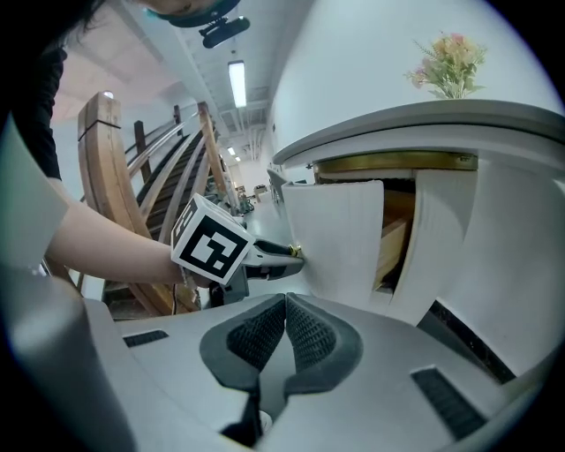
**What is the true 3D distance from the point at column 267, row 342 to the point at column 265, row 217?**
about 277.4 cm

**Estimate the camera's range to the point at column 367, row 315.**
about 6.2 cm

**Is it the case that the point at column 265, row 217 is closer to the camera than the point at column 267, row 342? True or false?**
false

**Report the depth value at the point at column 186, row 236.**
about 11.1 cm

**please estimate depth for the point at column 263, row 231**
about 210.1 cm

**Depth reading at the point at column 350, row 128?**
about 9.6 cm

